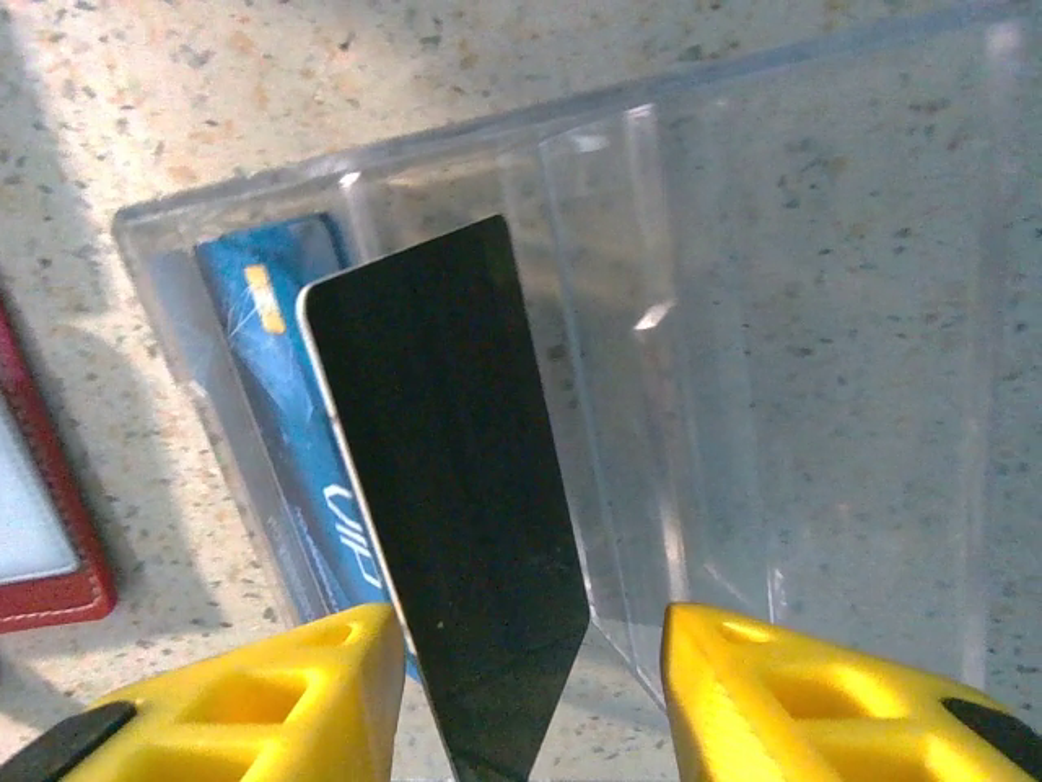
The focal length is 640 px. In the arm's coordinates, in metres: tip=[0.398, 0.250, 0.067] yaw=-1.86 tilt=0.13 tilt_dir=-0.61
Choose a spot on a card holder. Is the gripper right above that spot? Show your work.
Card holder: pixel (56, 577)
Going straight down, the gripper lands at: (521, 473)
Error right in the picture ≈ -0.106 m
Error up in the picture ≈ -0.020 m
Picture right, in the arm's axes = (cos(yaw), sin(yaw)) = (cos(-1.86), sin(-1.86)) = (-0.285, -0.958)
Picture up, in the arm's axes = (-sin(yaw), cos(yaw)) = (0.958, -0.285)
Move = error right * picture right + error up * picture up = -0.106 * (-0.285, -0.958) + (-0.020) * (0.958, -0.285) = (0.011, 0.107) m
Goal = tip + move = (0.398, 0.250) + (0.011, 0.107) = (0.409, 0.357) m
Distance to move = sqrt(0.011^2 + 0.107^2) = 0.108 m
Lined up (within 0.02 m)? 0.108 >= 0.02, so no
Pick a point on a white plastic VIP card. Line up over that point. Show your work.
White plastic VIP card: pixel (35, 544)
Going straight down, the gripper lands at: (521, 473)
Error right in the picture ≈ -0.107 m
Error up in the picture ≈ -0.011 m
Picture right, in the arm's axes = (cos(yaw), sin(yaw)) = (cos(-1.86), sin(-1.86)) = (-0.285, -0.958)
Picture up, in the arm's axes = (-sin(yaw), cos(yaw)) = (0.958, -0.285)
Move = error right * picture right + error up * picture up = -0.107 * (-0.285, -0.958) + (-0.011) * (0.958, -0.285) = (0.020, 0.106) m
Goal = tip + move = (0.398, 0.250) + (0.020, 0.106) = (0.418, 0.356) m
Distance to move = sqrt(0.020^2 + 0.106^2) = 0.108 m
Lined up to begin with (within 0.02 m)? 0.108 >= 0.02, so no
